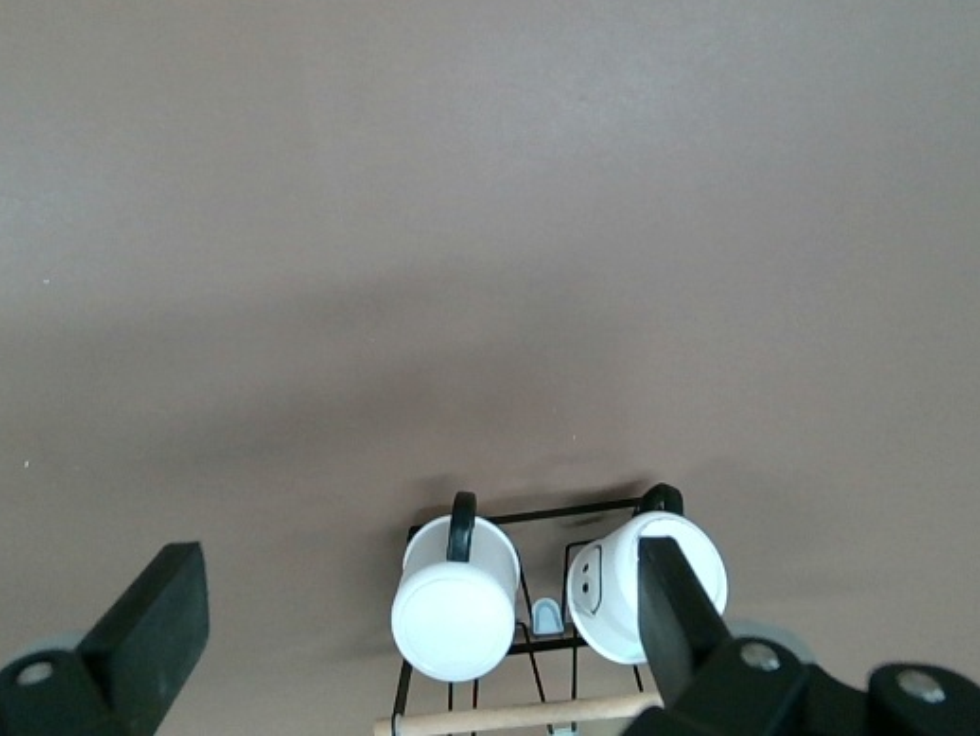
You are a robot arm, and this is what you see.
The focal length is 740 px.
### Does a 0.05 m opening suffice to grasp the cup at pixel (453,608) across its width?
No.

### how long the cup at pixel (453,608) in real life
Reply in plain English.
Taking its longest dimension, the cup at pixel (453,608) measures about 0.130 m.

### For this image, determine the depth of the cup at pixel (453,608). Reply in plain English.
In camera coordinates, the cup at pixel (453,608) has a depth of 0.511 m.

